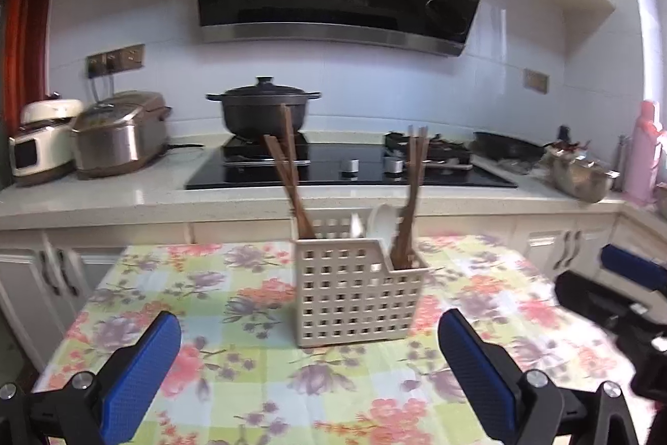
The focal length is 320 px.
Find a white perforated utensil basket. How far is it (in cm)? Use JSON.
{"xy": [351, 296], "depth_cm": 33.1}
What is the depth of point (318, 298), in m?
0.324
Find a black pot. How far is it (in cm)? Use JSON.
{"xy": [253, 112], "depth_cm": 70.0}
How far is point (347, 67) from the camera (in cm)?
100.8
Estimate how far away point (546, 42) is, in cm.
98.2
